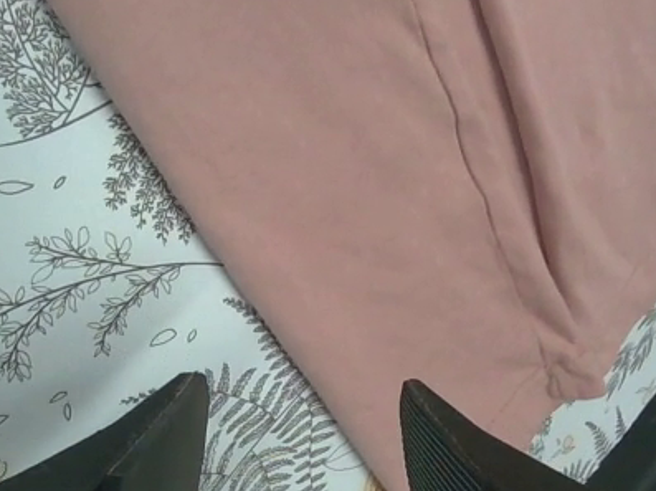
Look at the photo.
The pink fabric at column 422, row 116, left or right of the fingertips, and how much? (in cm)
4.2 centimetres right
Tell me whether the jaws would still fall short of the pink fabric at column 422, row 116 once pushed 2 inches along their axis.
yep
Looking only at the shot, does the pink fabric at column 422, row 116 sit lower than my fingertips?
nope
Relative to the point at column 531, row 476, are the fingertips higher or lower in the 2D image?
higher
